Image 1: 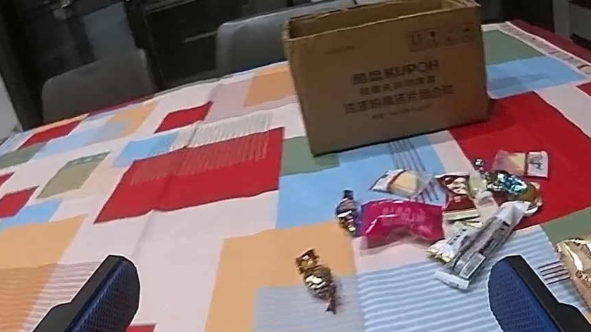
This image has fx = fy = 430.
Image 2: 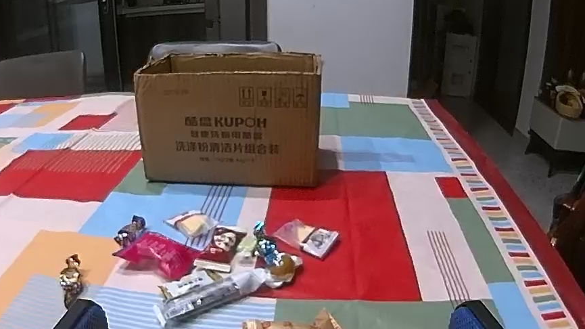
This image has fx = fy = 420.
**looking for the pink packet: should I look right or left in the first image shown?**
Right

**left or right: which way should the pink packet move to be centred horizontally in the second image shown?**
Right

